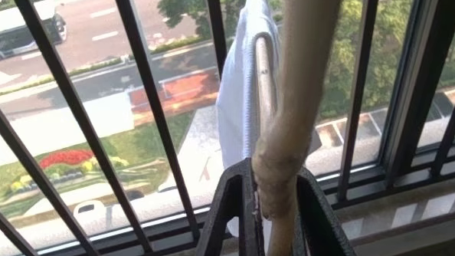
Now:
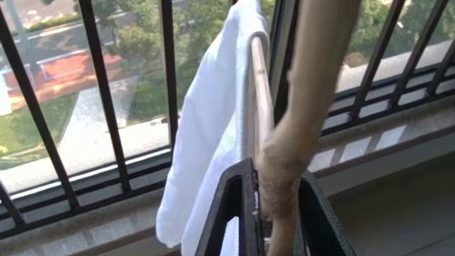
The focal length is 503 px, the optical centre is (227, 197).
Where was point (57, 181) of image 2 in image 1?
[181, 212]
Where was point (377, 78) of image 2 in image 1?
out of view
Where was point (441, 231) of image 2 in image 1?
out of view
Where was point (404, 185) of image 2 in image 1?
out of view
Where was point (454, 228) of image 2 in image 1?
out of view
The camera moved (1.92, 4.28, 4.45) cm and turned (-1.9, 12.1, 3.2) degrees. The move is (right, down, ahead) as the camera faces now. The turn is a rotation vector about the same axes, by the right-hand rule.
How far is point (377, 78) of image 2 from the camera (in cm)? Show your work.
Match in image 1: out of view, so can't triangulate
Estimated depth ≈ 121.1 cm
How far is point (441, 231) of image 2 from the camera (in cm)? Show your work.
Match in image 1: out of view, so can't triangulate
Estimated depth ≈ 137.9 cm
